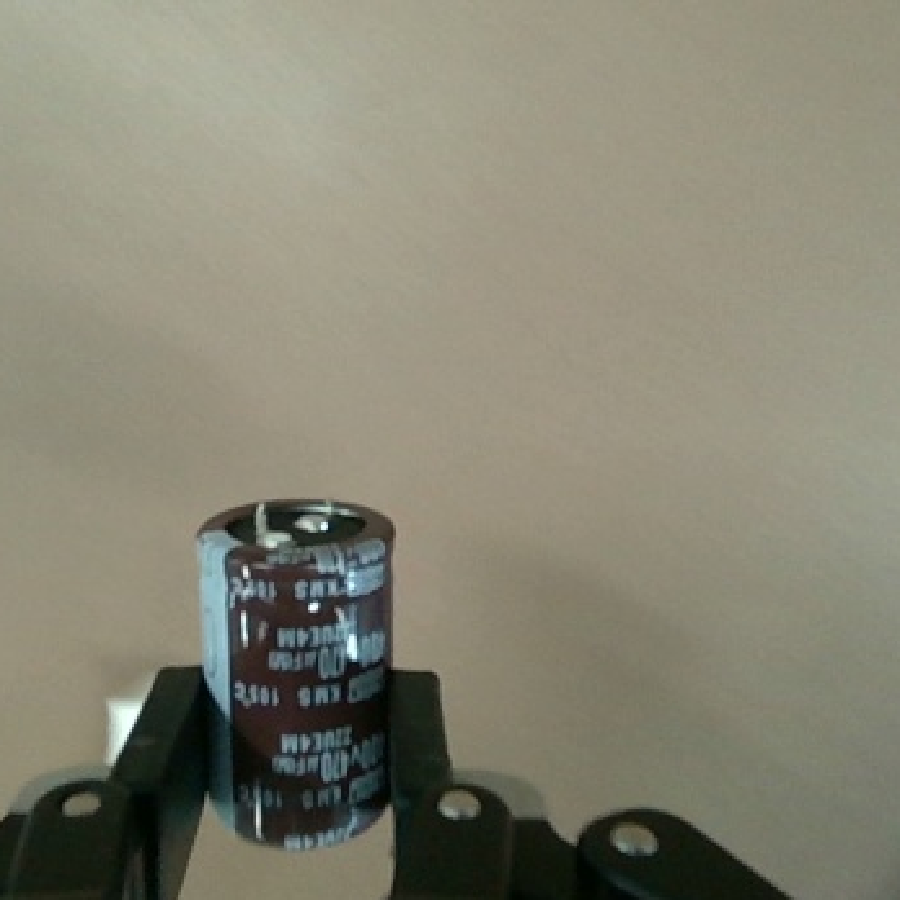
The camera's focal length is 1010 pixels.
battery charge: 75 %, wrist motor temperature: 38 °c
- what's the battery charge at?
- 75 %
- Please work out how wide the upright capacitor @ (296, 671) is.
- 28 millimeters
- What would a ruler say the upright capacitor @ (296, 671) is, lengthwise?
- 52 millimeters
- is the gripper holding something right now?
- yes, it is
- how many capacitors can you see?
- just one
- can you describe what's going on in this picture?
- a black gripper is holding a dark brown cylindrical capacitor with pale printing and a light stripe down one side. the background is a plain beige surface with soft shadows, and a small white thing is partly hidden behind the left finger.
